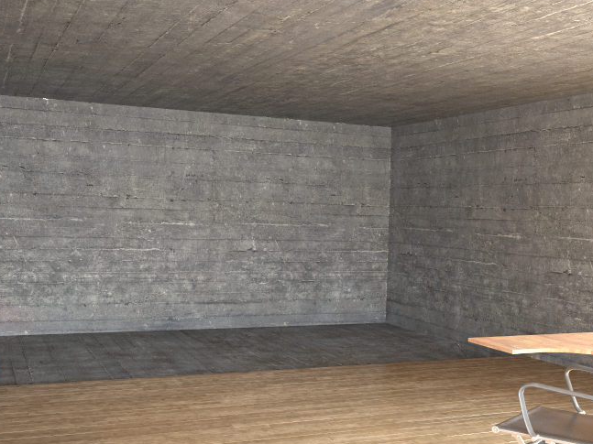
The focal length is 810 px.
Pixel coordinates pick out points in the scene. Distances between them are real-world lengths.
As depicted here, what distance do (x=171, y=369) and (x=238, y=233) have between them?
2.89 metres

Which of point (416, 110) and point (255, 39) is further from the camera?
point (416, 110)

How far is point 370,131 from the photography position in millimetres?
10576

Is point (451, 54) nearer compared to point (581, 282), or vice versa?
point (451, 54)

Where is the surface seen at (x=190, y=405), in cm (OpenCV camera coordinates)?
(-73, 126, 570)

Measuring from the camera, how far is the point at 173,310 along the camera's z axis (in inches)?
382

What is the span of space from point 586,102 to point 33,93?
5.64m

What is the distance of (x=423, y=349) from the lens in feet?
28.4

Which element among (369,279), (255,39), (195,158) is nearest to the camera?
(255,39)

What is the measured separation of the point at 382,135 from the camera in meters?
10.6

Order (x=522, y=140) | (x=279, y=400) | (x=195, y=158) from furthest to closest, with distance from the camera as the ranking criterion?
1. (x=195, y=158)
2. (x=522, y=140)
3. (x=279, y=400)

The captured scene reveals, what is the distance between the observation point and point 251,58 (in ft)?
20.2

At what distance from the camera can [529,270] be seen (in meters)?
7.89

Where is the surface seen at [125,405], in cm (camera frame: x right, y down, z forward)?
(-116, 124, 568)

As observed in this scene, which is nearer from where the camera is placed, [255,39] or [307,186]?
[255,39]

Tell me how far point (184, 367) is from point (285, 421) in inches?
92.1

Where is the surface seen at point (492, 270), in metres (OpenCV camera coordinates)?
(2.08, 0.52, 8.47)

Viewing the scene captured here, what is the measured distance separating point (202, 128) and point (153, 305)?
2156 mm

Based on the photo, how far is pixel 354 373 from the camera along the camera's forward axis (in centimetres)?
687

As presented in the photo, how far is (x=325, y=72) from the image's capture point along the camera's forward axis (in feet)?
21.9

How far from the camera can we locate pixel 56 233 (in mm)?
9196

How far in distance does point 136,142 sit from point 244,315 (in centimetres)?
245

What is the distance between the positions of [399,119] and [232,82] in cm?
296
